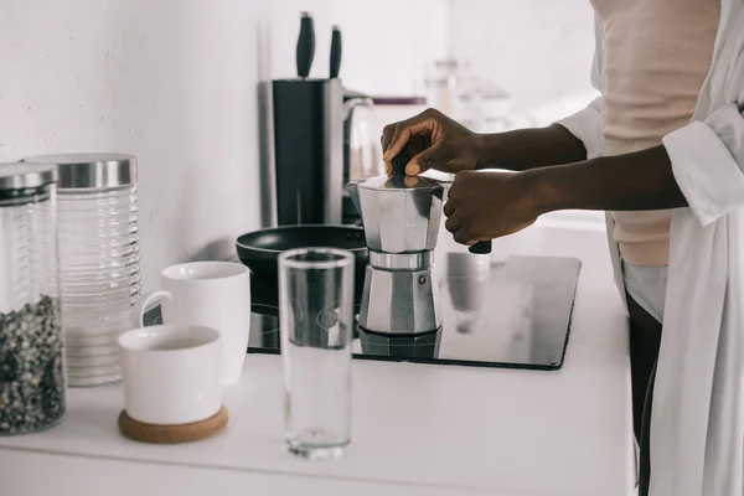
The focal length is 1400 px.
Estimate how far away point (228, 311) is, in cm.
135.9
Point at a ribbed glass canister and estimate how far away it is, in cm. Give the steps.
Position in the image: (97, 261)
Opposite edges: (97, 154), (97, 385)
Size in the image = 385 - 154 = 231 px
Actual size ≈ 22.6 cm
Depth = focal length × actual size / size in the image = 1400 × 22.6 / 231 = 137.0 cm
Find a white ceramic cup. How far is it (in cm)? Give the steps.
Position in the image: (208, 305)
Opposite edges: (171, 265), (247, 349)
Size in the image = √((247 - 171)² + (349 - 265)²) = 113 px
Actual size ≈ 10.9 cm
Depth = focal length × actual size / size in the image = 1400 × 10.9 / 113 = 135.0 cm
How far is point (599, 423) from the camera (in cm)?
130.0
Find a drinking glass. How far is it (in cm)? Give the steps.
Position in the image: (316, 350)
Opposite edges: (314, 248), (316, 456)
Size in the image = √((316 - 314)² + (456 - 248)²) = 208 px
Actual size ≈ 18.0 cm
Depth = focal length × actual size / size in the image = 1400 × 18.0 / 208 = 121.2 cm
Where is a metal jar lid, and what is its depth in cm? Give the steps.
Position in the image: (92, 170)
Opposite edges: (24, 160), (135, 174)
Size in the image = √((135 - 24)² + (174 - 160)²) = 112 px
Actual size ≈ 10.8 cm
Depth = focal length × actual size / size in the image = 1400 × 10.8 / 112 = 135.0 cm
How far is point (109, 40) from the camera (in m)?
1.572
